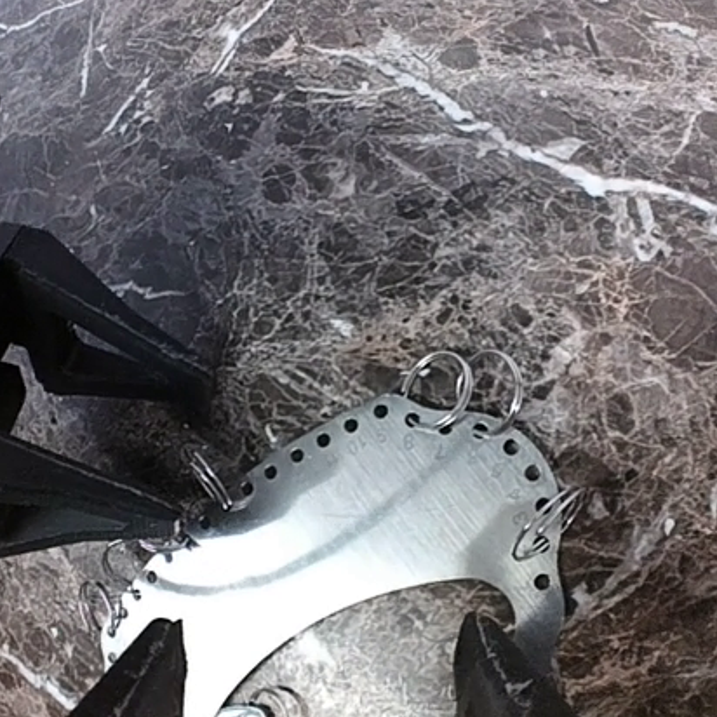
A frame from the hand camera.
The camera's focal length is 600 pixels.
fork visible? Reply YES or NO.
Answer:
NO
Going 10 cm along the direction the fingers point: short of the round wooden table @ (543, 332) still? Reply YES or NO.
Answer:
not in this picture
